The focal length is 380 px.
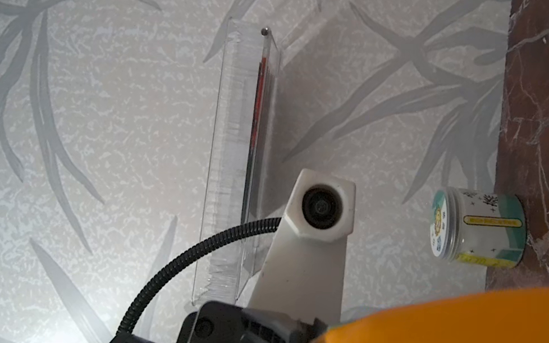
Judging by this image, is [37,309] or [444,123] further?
[37,309]

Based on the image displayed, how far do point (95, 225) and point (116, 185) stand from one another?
0.071m

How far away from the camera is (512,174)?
0.432m

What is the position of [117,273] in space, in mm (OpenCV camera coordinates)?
(-247, 151, 663)

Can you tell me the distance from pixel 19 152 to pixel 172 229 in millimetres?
280

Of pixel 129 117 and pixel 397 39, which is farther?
pixel 129 117

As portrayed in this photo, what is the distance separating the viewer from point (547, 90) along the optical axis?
1.200 ft

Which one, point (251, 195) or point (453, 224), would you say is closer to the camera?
point (453, 224)

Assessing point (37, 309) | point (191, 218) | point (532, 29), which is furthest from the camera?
point (37, 309)

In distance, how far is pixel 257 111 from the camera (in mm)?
492

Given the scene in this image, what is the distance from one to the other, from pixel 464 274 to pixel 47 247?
671 mm

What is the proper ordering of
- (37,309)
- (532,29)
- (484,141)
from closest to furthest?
(532,29) → (484,141) → (37,309)

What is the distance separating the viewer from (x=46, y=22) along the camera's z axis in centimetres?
66.0

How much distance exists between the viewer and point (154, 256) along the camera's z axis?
651 millimetres

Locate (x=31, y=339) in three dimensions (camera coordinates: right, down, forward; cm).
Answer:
(-39.1, 25.6, 69.5)

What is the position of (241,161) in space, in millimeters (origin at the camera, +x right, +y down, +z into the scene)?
(-39, -14, 497)

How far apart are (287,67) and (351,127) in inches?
5.29

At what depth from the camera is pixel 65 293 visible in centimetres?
68.0

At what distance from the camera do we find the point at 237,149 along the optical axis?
1.628ft

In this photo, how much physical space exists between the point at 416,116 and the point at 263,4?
0.294 meters

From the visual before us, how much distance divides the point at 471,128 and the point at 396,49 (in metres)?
0.163

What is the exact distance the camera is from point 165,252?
64.7 centimetres

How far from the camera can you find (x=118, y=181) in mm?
653
